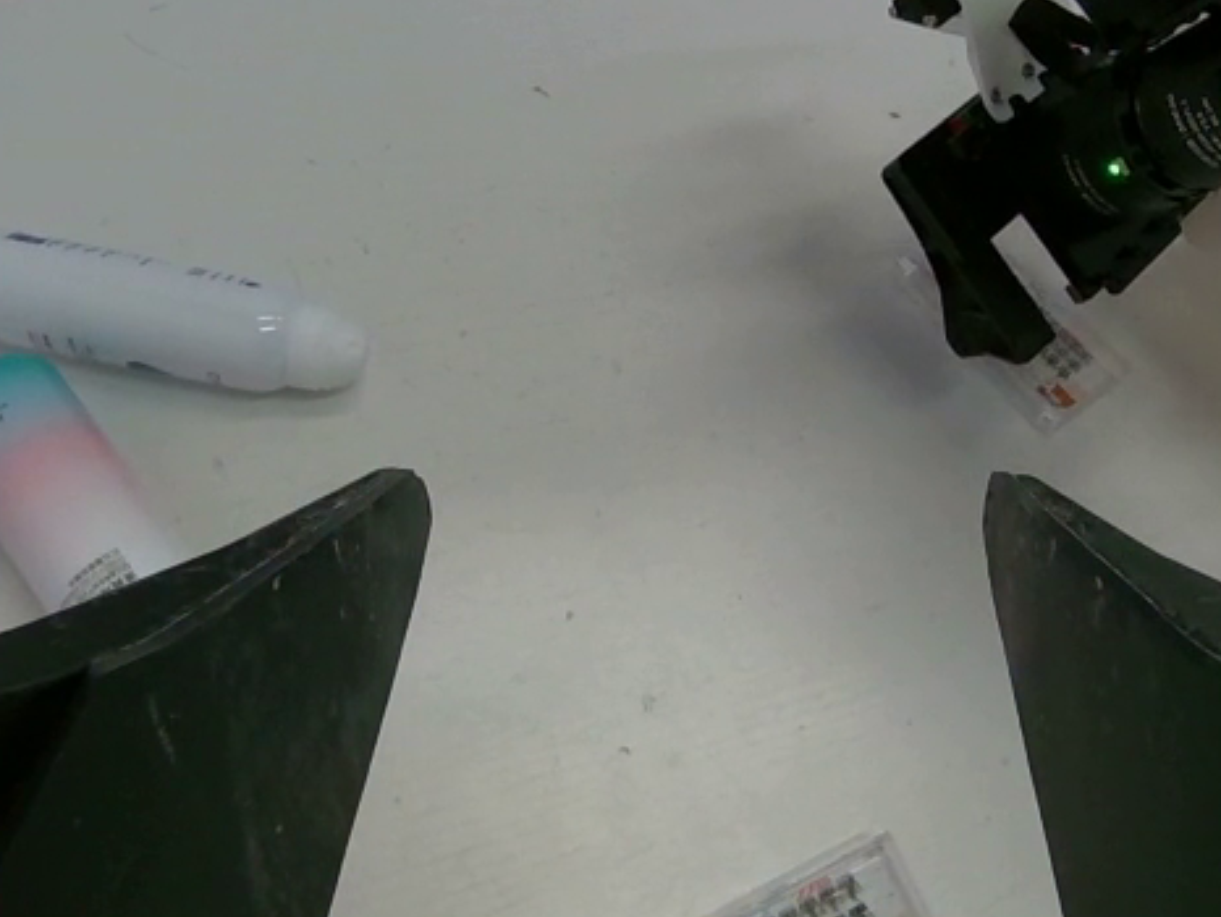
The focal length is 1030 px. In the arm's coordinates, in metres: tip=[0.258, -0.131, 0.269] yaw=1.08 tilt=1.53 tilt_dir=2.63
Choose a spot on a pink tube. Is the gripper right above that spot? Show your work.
Pink tube: pixel (37, 475)
Where the gripper would land: (543, 863)
Error right in the image: about -0.185 m
Error up in the image: about 0.102 m
Image right, in the arm's axes = (cos(yaw), sin(yaw)) = (cos(1.08), sin(1.08)) = (0.471, 0.882)
Image up, in the arm's axes = (-sin(yaw), cos(yaw)) = (-0.882, 0.471)
Move = error right * image right + error up * image up = -0.185 * (0.471, 0.882) + 0.102 * (-0.882, 0.471) = (-0.177, -0.115) m
Goal = tip + move = (0.258, -0.131) + (-0.177, -0.115) = (0.081, -0.246) m
Distance to move = sqrt((-0.177)^2 + (-0.115)^2) = 0.211 m
Lined up (within 0.02 m)? 0.211 >= 0.02, so no
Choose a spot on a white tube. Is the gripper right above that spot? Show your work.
White tube: pixel (142, 310)
Where the gripper would land: (543, 863)
Error right in the image: about -0.176 m
Error up in the image: about 0.177 m
Image right, in the arm's axes = (cos(yaw), sin(yaw)) = (cos(1.08), sin(1.08)) = (0.471, 0.882)
Image up, in the arm's axes = (-sin(yaw), cos(yaw)) = (-0.882, 0.471)
Move = error right * image right + error up * image up = -0.176 * (0.471, 0.882) + 0.177 * (-0.882, 0.471) = (-0.239, -0.072) m
Goal = tip + move = (0.258, -0.131) + (-0.239, -0.072) = (0.019, -0.203) m
Distance to move = sqrt((-0.239)^2 + (-0.072)^2) = 0.250 m
Lined up (within 0.02 m)? 0.250 >= 0.02, so no
